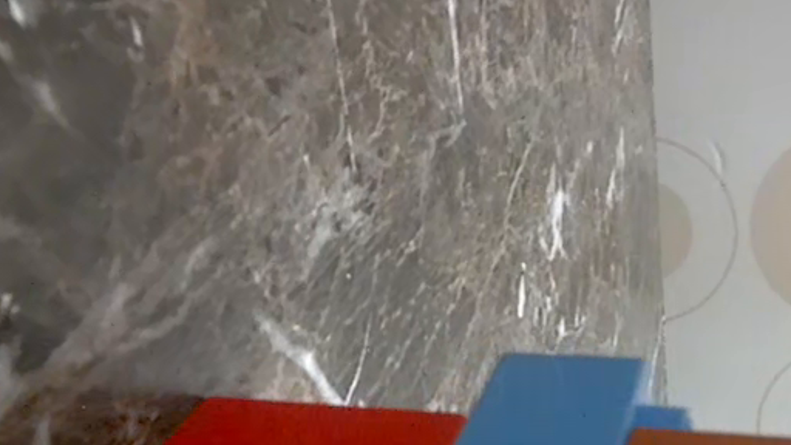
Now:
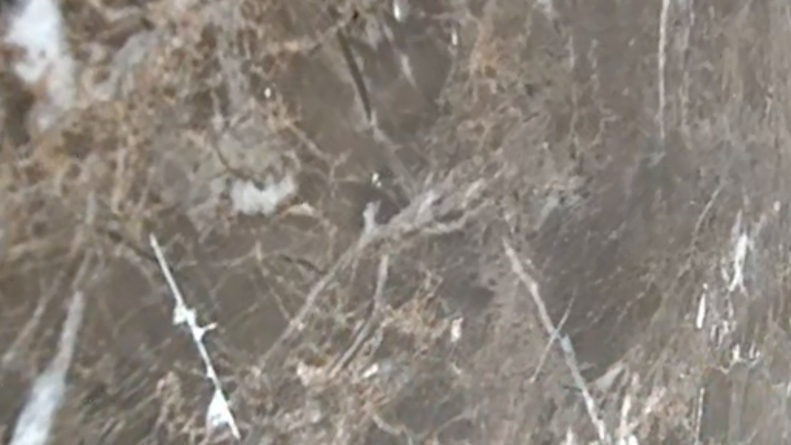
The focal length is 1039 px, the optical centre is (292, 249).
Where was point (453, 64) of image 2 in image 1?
[139, 76]
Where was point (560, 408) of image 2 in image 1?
out of view
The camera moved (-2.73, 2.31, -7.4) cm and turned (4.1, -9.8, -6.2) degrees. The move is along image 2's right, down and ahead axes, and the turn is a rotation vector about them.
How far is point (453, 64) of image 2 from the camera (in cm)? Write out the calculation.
Same point in image 1: (139, 76)
Lens distortion: small, but non-square pixels can throw off triangulation
Estimated depth ≈ 21.0 cm
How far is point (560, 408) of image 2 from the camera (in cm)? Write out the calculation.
Same point in image 1: out of view, so can't triangulate
Estimated depth ≈ 26.0 cm
